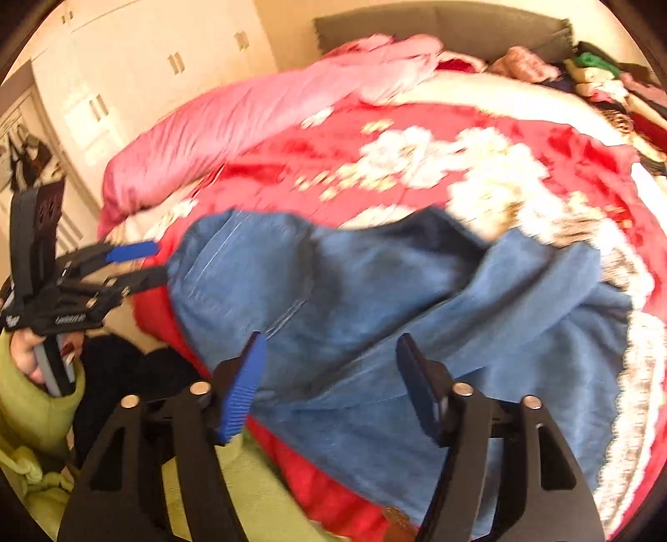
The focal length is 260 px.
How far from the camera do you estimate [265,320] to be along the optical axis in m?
0.211

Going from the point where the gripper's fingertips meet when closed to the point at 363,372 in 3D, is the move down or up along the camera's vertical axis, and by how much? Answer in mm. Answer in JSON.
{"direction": "down", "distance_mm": 30}

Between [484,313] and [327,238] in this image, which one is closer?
[484,313]

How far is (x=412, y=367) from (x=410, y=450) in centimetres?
7.9

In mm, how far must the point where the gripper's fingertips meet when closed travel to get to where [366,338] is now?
56

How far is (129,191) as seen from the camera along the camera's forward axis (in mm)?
461

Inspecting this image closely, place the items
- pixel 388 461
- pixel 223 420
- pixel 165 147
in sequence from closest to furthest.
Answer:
1. pixel 223 420
2. pixel 388 461
3. pixel 165 147

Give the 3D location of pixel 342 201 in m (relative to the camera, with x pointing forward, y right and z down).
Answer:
(0.303, 0.013, -0.089)

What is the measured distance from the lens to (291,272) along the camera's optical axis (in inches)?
8.87

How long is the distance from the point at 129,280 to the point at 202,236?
0.111m

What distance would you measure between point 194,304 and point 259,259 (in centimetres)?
7.7

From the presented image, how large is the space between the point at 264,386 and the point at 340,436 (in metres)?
0.068

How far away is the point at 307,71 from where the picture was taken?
58.7cm

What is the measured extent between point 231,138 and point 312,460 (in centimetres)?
63.3

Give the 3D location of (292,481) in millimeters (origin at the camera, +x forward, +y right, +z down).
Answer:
(148, -30, 160)

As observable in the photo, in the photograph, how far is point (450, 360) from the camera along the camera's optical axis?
0.484ft

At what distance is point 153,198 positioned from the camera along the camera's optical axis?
0.518m

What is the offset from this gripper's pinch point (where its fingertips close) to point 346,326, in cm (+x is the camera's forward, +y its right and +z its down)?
(5.7, 1.0, 0.2)

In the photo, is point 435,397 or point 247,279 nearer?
point 435,397

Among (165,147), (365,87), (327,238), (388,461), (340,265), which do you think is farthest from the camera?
(365,87)

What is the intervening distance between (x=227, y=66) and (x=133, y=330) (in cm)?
265.2

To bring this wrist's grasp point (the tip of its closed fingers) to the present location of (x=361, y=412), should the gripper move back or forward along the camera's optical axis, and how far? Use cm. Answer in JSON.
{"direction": "forward", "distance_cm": 2.1}

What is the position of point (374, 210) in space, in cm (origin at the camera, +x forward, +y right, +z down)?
(27.4, 4.7, -7.0)

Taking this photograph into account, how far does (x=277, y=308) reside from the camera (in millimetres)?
213

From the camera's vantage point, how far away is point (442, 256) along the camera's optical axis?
0.187 m

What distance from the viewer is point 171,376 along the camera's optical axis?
21.3 cm

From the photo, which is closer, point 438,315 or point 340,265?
point 438,315
